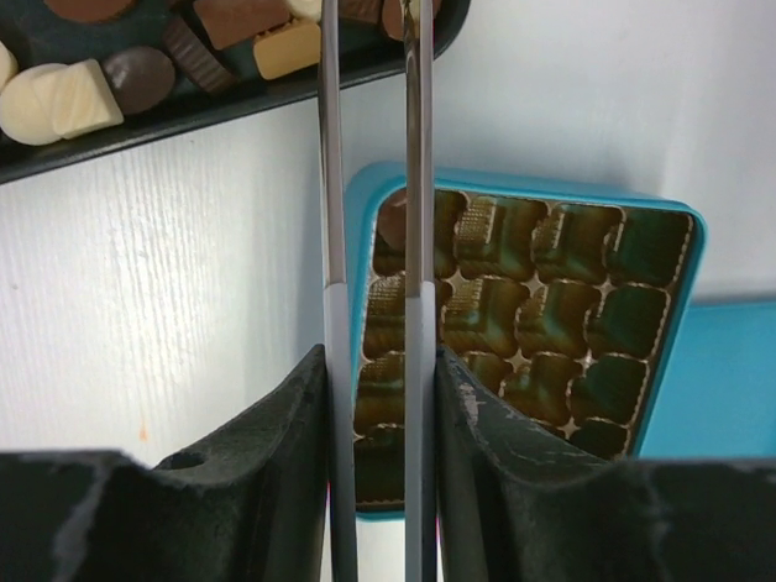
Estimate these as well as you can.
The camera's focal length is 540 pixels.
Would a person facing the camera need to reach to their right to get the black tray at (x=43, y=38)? Yes.
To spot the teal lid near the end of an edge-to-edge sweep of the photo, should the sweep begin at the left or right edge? Left.
